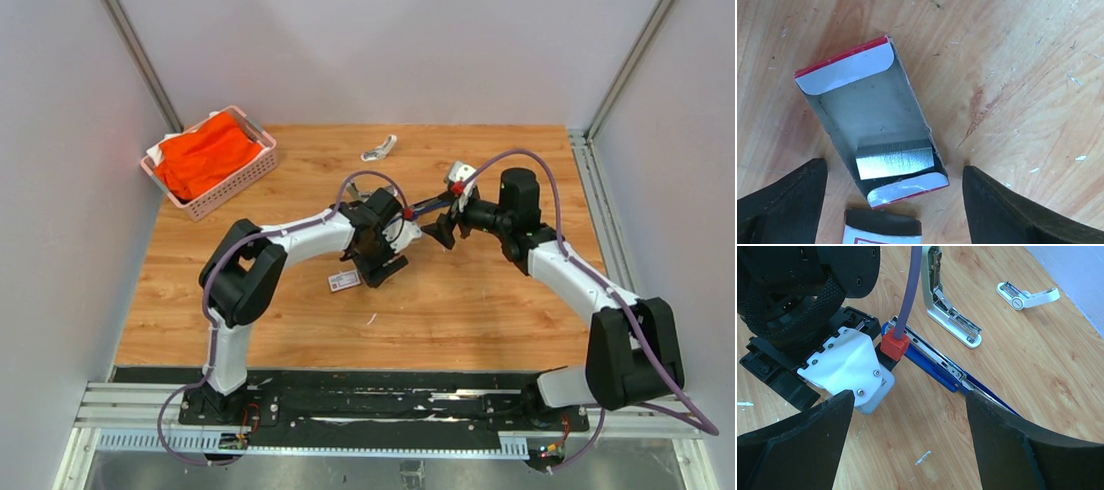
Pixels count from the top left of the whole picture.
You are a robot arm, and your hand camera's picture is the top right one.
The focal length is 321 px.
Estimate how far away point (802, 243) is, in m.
0.113
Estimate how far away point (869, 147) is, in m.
0.142
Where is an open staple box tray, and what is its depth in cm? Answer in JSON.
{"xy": [873, 122], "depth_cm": 13.8}
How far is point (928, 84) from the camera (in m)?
0.130
